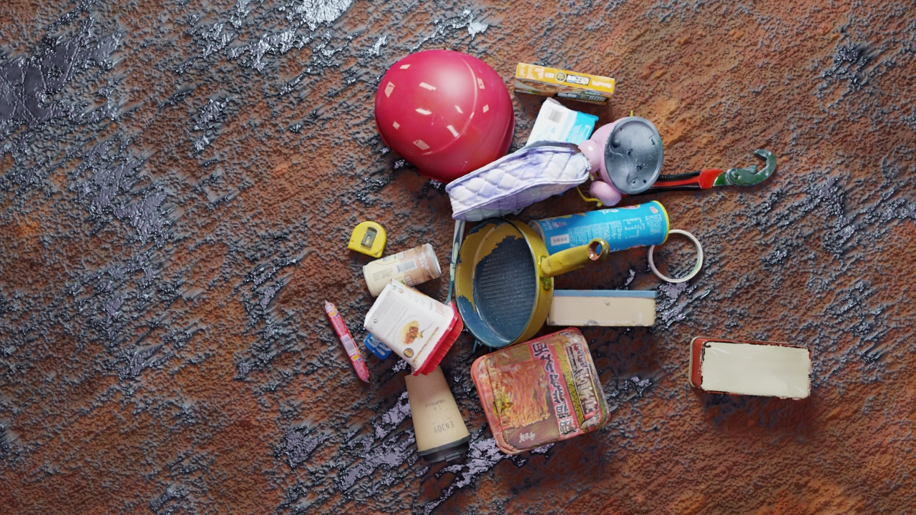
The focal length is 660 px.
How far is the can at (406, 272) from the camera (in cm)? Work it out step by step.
Edge pixels: (366, 281), (437, 259)
Physical span ~ 12.2 cm
Apparent span = sqrt((437 - 366)**2 + (281 - 259)**2) = 74 px
Depth = focal length * physical span / apparent span = 660 * 12.2 / 74 = 108.8 cm
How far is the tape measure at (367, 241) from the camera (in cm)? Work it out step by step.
Edge pixels: (351, 232), (385, 243)
Physical span ~ 5.9 cm
Apparent span = sqrt((385 - 351)**2 + (243 - 232)**2) = 36 px
Depth = focal length * physical span / apparent span = 660 * 5.9 / 36 = 108.2 cm
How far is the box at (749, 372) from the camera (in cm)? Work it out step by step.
Edge pixels: (689, 362), (810, 373)
Physical span ~ 18.9 cm
Apparent span = sqrt((810 - 689)**2 + (373 - 362)**2) = 121 px
Depth = focal length * physical span / apparent span = 660 * 18.9 / 121 = 103.1 cm
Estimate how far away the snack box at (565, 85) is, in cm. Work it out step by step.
Edge pixels: (515, 76), (613, 92)
Physical span ~ 15.8 cm
Apparent span = sqrt((613 - 515)**2 + (92 - 76)**2) = 99 px
Depth = focal length * physical span / apparent span = 660 * 15.8 / 99 = 105.3 cm
